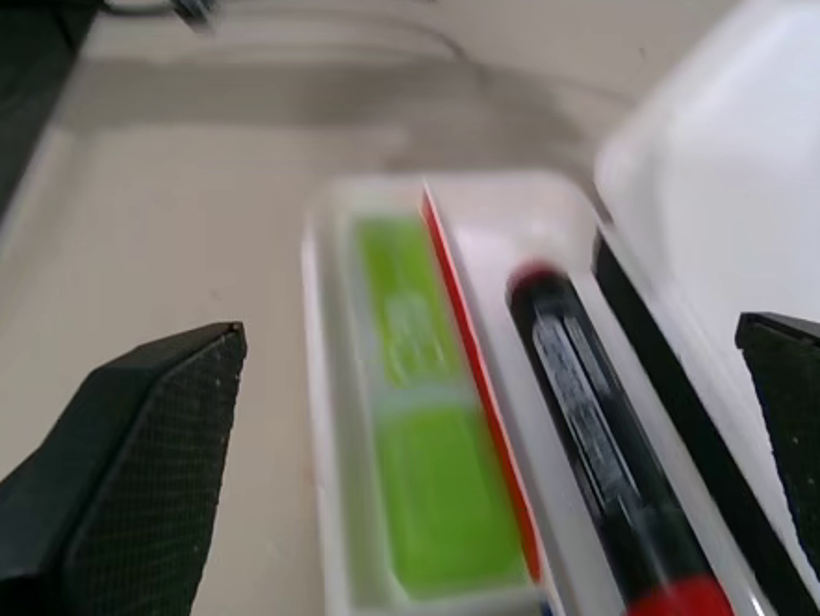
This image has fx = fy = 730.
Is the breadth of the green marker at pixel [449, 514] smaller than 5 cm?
Yes
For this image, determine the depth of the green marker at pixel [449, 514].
Close to 15.3 cm.
